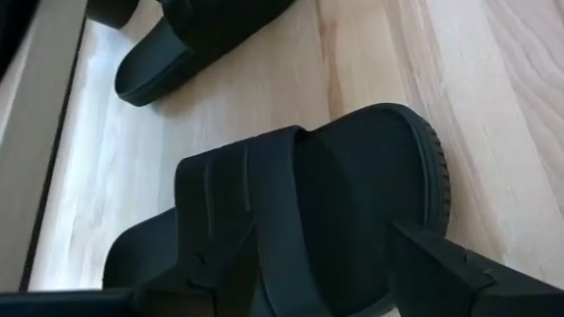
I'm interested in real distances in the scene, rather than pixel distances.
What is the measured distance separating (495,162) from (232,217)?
0.403 feet

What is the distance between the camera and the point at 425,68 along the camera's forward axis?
0.566 ft

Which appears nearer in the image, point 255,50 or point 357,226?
point 357,226

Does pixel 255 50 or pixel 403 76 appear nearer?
pixel 403 76

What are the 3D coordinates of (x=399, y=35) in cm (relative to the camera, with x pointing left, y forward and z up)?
(-7.0, 18.8, 7.3)

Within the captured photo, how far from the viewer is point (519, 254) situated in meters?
0.125

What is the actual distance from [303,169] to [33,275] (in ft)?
1.511

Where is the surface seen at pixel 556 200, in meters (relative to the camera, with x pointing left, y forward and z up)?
(-0.110, 0.123, -0.017)

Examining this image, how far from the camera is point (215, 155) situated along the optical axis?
0.556ft

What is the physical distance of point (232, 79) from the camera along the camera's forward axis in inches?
10.84

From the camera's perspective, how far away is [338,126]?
0.522 ft

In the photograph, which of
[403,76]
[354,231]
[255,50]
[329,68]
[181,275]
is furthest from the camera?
[255,50]

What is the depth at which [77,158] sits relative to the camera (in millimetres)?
441

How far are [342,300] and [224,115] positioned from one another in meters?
0.182

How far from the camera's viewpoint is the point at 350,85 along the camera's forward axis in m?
0.199

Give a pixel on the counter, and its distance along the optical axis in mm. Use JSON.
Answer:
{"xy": [482, 102], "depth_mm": 150}

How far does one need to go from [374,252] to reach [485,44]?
0.118 m

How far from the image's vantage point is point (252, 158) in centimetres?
15.5
